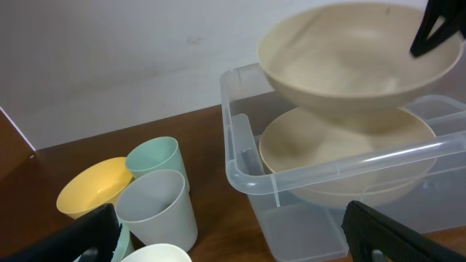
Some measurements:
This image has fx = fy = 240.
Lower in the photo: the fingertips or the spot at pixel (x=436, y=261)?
The spot at pixel (x=436, y=261).
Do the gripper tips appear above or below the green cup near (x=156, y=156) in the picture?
Below.
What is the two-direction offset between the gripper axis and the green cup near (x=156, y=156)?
Left by 4.7 inches, down by 4.8 inches.
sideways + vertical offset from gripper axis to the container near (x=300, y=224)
Right by 2.3 inches, down by 3.6 inches.
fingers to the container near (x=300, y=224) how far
5.2 inches.
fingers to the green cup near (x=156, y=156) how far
11.5 inches.
